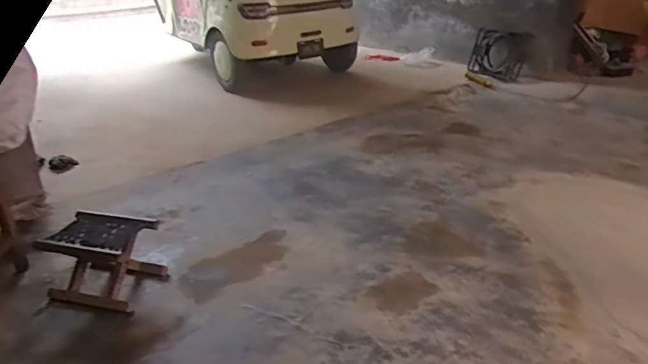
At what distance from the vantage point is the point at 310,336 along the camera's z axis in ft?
4.447

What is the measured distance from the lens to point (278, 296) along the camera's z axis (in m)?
1.546

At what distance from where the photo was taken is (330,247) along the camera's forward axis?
1.725 metres

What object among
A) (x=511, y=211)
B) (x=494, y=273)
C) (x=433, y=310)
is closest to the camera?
(x=433, y=310)

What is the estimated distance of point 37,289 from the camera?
1592 millimetres

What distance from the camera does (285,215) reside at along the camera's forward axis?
1871 millimetres

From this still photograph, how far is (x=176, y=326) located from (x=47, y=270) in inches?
22.71

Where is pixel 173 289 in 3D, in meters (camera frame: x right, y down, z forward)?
(-0.465, 0.334, 1.577)

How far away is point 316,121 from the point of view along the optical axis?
2.804 metres

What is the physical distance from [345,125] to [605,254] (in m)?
1.483

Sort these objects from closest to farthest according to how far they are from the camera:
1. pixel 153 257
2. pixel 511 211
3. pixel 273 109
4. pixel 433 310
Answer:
pixel 433 310 < pixel 153 257 < pixel 511 211 < pixel 273 109

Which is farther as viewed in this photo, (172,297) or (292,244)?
(292,244)

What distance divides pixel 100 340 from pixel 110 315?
9.1 cm

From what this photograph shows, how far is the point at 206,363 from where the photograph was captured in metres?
1.301

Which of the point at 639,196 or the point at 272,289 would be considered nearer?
the point at 272,289

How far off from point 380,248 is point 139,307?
2.521 feet

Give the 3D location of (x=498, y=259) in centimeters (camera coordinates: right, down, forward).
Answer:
(55.6, 24.6, 162.4)

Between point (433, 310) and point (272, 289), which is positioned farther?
point (272, 289)

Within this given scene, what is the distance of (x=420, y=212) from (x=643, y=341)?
2.620 ft

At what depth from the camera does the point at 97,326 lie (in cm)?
146.9

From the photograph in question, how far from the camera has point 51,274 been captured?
1.657 metres

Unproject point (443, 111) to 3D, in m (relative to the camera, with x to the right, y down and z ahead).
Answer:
(0.657, -0.391, 2.806)

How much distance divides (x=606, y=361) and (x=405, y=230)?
0.738 metres
